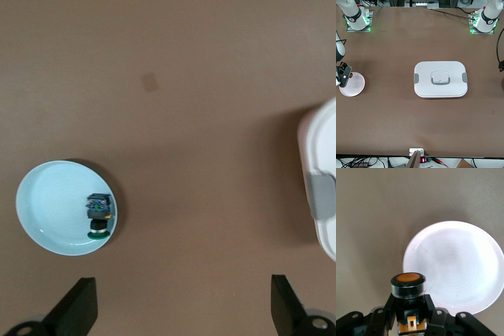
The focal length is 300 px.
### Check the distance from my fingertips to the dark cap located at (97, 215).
Close to 15.8 inches.

